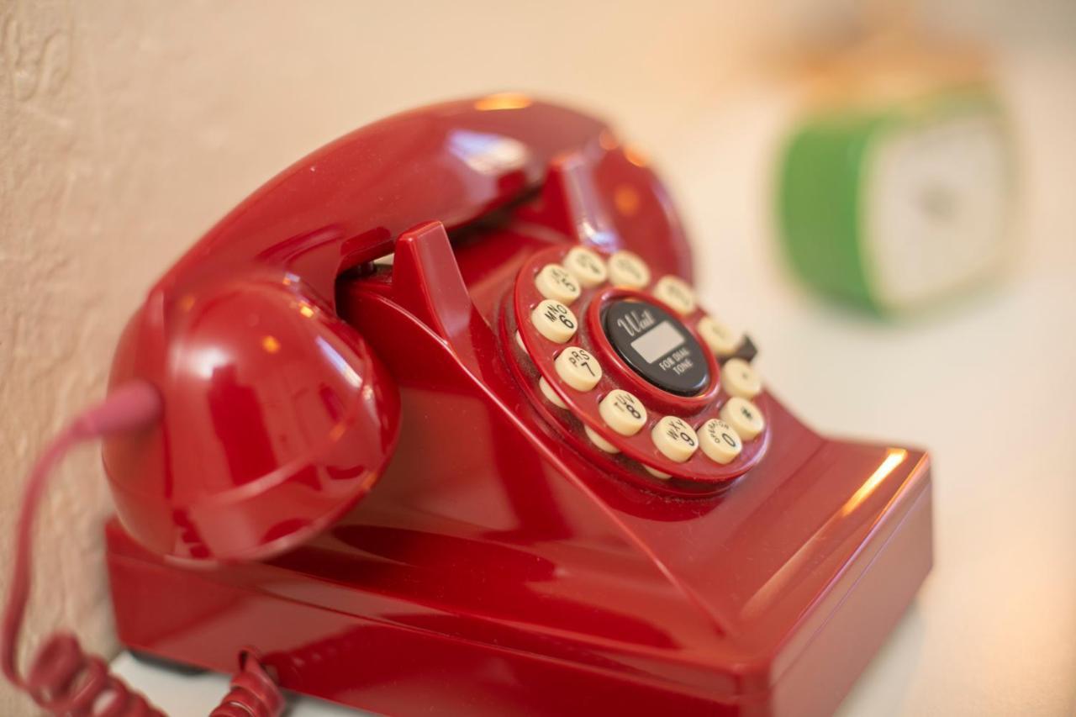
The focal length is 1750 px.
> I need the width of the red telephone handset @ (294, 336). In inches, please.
2.6 in
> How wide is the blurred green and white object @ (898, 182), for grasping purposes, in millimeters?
109 mm
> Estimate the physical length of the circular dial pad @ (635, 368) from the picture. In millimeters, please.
87 mm
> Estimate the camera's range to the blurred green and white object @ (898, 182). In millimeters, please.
711 mm
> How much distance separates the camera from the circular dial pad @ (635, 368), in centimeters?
50.4 cm
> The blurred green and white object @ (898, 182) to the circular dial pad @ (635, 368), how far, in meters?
0.250 m
